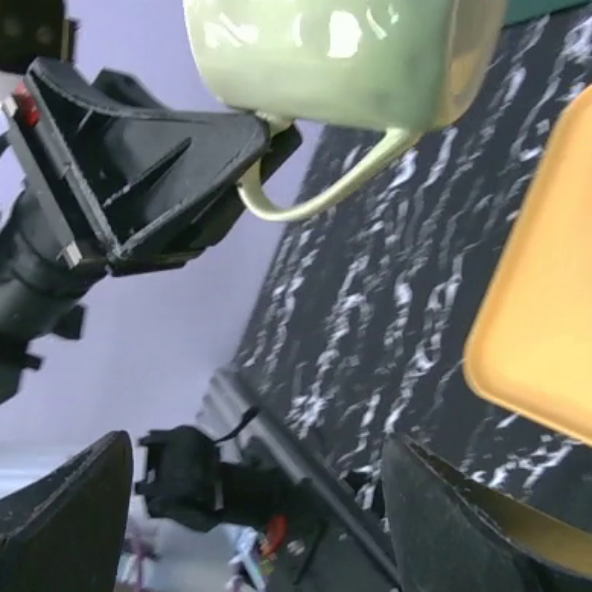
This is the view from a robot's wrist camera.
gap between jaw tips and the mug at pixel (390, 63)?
approximately 11.3 centimeters
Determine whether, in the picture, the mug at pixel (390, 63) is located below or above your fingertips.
above
